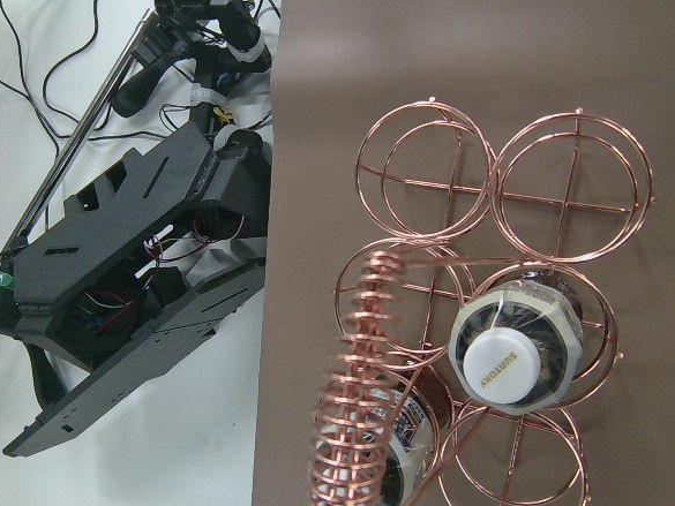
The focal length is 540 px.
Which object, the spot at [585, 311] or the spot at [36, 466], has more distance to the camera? spot at [36, 466]
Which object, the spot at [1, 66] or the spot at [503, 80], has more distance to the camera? spot at [1, 66]
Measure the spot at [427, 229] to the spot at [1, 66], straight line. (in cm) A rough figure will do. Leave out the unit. 72
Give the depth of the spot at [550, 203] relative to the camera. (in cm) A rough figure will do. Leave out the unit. 42
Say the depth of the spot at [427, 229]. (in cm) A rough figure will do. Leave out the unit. 45
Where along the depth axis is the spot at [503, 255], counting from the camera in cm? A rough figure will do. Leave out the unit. 43
